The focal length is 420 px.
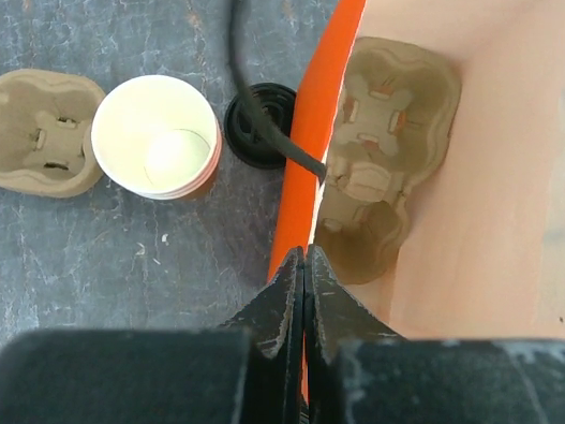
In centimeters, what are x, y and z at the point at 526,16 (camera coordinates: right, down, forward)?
(13.8, -11.0, 22.4)

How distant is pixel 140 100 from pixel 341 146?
0.16 metres

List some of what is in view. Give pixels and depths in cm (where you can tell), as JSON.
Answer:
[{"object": "loose black lid", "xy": [255, 126]}, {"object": "moulded cardboard cup carrier", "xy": [384, 163], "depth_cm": 32.4}]

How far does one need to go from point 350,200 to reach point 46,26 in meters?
0.36

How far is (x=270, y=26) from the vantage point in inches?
17.58

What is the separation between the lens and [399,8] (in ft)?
0.79

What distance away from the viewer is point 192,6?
446 mm

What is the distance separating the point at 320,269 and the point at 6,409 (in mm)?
92

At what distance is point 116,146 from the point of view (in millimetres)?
328

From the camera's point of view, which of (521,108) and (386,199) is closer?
(521,108)

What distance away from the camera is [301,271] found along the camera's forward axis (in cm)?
11.9

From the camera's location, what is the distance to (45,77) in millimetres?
366

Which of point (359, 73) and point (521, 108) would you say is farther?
point (359, 73)

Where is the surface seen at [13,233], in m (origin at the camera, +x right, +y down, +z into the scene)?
(-0.252, 0.020, 0.408)

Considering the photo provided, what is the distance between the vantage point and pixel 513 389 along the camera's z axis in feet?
0.10

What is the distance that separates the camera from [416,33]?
0.26m

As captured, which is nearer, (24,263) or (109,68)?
(24,263)

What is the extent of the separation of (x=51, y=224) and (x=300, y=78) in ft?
0.93
